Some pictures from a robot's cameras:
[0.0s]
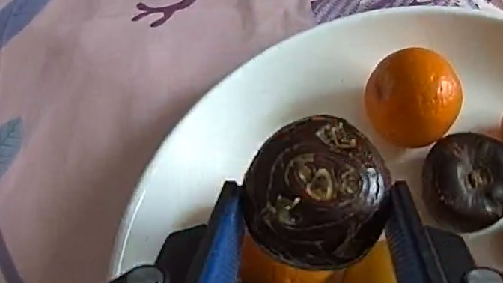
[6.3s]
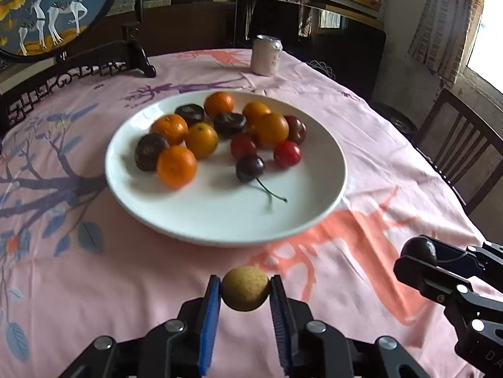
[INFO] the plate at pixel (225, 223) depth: 8.1 inches
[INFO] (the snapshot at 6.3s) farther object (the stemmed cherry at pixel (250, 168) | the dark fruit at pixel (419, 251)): the stemmed cherry
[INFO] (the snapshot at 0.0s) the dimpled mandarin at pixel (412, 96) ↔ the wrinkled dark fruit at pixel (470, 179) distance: 1.6 inches
